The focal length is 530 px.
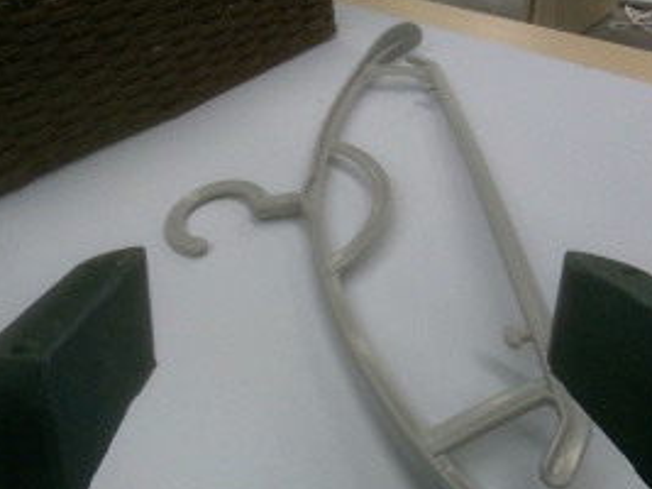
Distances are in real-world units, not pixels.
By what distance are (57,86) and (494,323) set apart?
31.2 centimetres

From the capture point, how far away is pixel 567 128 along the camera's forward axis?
0.35 metres

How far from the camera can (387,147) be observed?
356 millimetres

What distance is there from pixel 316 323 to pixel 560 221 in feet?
0.47

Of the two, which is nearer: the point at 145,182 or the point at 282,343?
the point at 282,343

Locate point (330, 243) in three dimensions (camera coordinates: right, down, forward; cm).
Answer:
(0.2, -0.1, 29.4)

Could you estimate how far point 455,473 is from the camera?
19.5cm

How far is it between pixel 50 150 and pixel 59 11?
0.307 feet

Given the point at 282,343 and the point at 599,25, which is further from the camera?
the point at 599,25

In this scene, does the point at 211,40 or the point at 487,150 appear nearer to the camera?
the point at 487,150

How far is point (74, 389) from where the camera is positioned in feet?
0.23

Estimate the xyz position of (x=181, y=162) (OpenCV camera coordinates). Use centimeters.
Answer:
(-10.1, -5.7, 36.8)

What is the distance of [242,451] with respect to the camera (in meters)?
0.21

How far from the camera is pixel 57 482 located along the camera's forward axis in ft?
0.22

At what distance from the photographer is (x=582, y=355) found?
0.09 meters

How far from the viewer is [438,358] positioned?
233mm

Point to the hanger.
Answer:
(360, 191)

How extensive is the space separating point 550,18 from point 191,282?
1.72m
